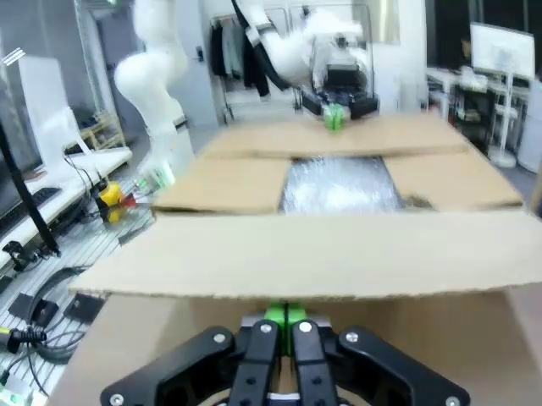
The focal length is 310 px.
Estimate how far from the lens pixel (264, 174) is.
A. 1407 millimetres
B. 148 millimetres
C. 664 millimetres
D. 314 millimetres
D.
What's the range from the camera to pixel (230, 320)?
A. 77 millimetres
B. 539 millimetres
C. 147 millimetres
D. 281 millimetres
D.
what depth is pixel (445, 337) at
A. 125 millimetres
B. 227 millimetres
B.
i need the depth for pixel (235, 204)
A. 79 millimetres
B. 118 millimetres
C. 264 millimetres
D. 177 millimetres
C.
